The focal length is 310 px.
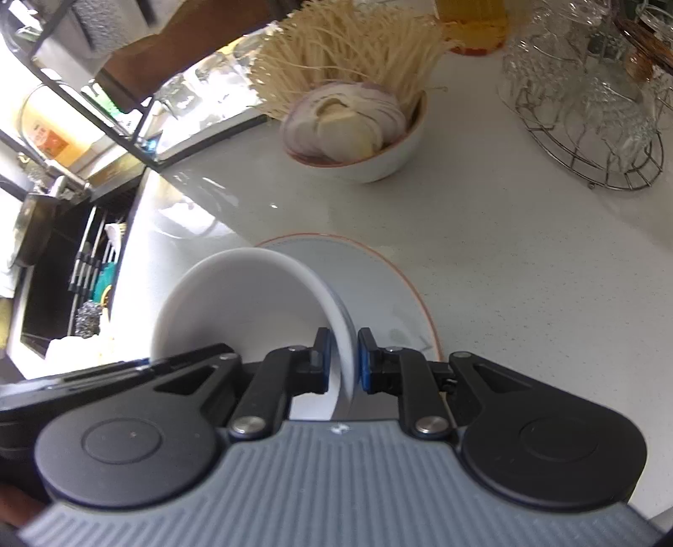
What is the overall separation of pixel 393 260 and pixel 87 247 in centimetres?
63.4

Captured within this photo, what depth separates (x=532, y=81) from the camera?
0.166 metres

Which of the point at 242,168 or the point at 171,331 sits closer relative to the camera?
the point at 171,331

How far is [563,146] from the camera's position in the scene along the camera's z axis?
0.663 feet

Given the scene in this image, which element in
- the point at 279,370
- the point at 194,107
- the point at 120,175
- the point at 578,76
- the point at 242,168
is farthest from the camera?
the point at 120,175

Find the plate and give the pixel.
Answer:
[390, 286]

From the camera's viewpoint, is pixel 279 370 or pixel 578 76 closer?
pixel 279 370

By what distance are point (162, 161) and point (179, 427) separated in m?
0.453

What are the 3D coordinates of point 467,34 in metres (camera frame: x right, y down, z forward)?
(0.145, -0.257, 0.265)

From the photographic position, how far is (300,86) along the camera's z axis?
0.674 ft

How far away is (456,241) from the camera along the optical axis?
0.219 meters

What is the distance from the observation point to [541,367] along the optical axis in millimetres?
167

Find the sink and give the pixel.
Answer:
(63, 269)

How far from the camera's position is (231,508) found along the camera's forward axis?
1.32 inches

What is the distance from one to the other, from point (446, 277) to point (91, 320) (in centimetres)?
58.4

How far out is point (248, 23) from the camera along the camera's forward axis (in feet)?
0.869

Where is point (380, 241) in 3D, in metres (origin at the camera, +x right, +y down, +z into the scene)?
(0.031, -0.014, 0.240)

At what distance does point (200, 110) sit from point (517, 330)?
472mm

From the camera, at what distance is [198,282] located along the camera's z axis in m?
0.156
